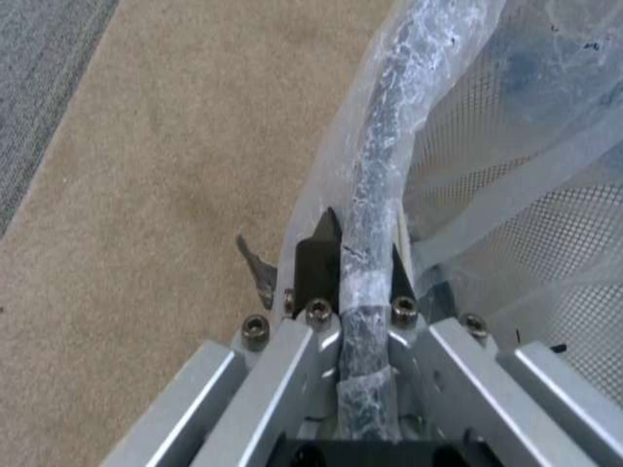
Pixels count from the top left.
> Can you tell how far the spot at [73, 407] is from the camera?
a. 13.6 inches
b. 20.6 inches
a. 13.6 inches
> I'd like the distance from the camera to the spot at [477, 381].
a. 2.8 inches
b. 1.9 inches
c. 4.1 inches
a. 2.8 inches
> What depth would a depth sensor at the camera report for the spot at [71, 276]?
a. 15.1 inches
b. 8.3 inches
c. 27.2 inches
a. 15.1 inches
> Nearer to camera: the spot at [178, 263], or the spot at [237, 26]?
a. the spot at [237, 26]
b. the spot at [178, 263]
b. the spot at [178, 263]
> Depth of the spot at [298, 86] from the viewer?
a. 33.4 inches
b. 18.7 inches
b. 18.7 inches
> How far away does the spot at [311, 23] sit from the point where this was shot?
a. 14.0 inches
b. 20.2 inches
b. 20.2 inches
